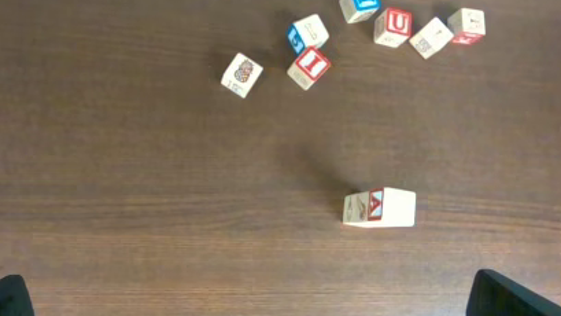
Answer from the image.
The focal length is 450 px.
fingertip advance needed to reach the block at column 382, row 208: 25.5 cm.
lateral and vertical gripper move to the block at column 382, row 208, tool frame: 11.3 cm right, then 15.5 cm down.
